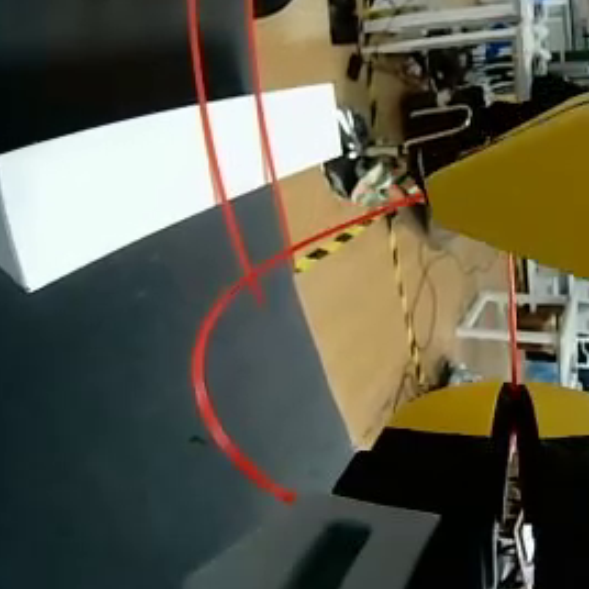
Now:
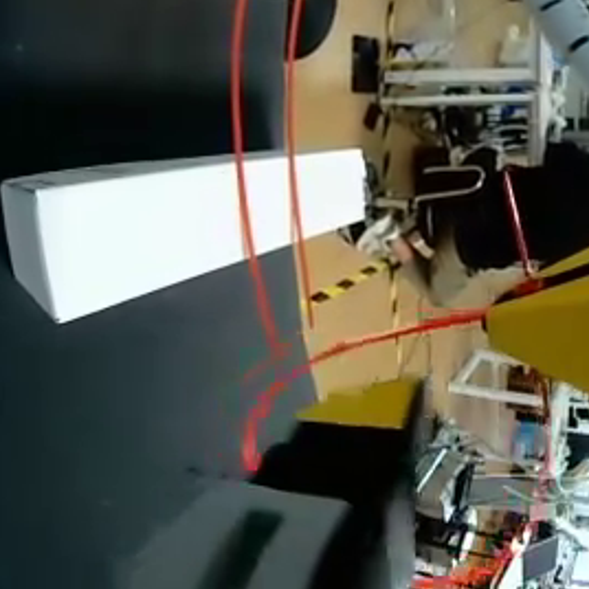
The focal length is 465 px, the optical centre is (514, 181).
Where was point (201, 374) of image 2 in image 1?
[193, 337]
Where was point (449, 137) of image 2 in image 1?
[434, 80]
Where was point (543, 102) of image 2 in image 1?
[527, 36]
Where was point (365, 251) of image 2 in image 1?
[360, 203]
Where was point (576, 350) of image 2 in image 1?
[532, 208]
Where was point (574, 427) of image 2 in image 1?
[584, 362]
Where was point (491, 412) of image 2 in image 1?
[500, 353]
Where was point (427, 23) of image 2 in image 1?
out of view
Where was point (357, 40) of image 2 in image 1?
out of view
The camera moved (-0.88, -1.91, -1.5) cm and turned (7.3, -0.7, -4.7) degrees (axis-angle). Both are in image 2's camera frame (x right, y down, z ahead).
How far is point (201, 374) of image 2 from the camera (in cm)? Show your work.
Match in image 1: (193, 337)
Lens distortion: too large to triangulate
Depth by eye ≈ 30.8 cm
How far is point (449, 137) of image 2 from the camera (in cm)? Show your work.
Match in image 1: (434, 80)
Lens distortion: small
Without the rotation = (434, 80) rotated by (-7.3, 0.7, 4.7) degrees = (447, 135)
Parallax in x = 447 - 449 = -2 px, too small to triangulate
Depth by eye ≈ 261.1 cm
